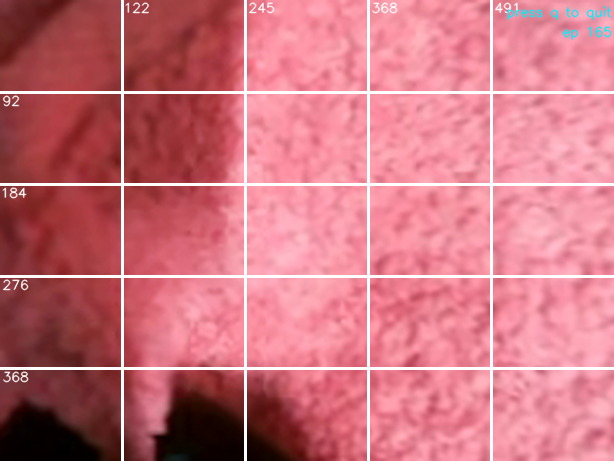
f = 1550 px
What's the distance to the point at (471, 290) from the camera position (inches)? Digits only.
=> 5.0
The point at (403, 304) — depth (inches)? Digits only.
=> 5.0
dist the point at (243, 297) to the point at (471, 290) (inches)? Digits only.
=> 0.7
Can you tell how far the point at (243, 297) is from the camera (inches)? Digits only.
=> 5.1
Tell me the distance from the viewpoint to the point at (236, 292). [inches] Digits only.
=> 5.1
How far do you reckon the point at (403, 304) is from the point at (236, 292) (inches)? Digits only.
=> 0.5
